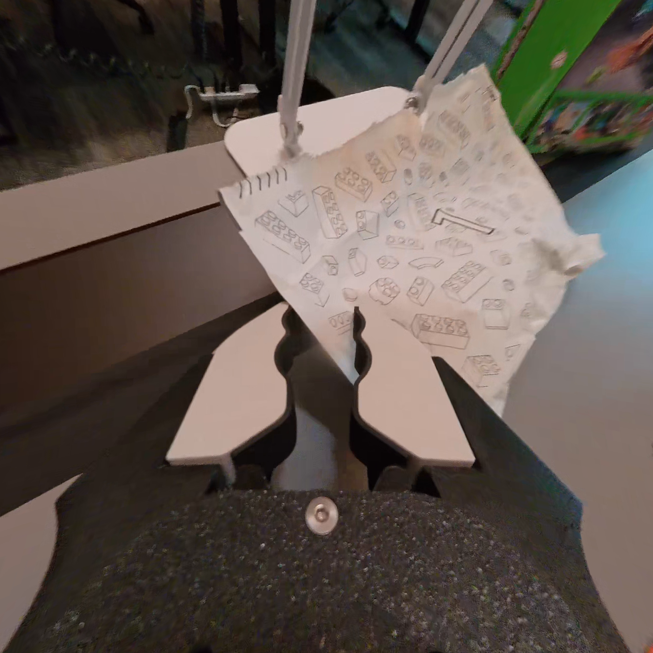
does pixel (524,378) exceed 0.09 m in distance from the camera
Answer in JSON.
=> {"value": true}
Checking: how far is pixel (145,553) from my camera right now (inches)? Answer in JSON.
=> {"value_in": 1.7}
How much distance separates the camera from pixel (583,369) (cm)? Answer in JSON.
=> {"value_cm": 21.3}
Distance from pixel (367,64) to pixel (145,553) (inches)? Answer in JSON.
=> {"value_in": 89.0}
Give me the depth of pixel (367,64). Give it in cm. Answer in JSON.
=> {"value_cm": 162.5}
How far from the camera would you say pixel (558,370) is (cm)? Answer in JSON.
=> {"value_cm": 20.9}
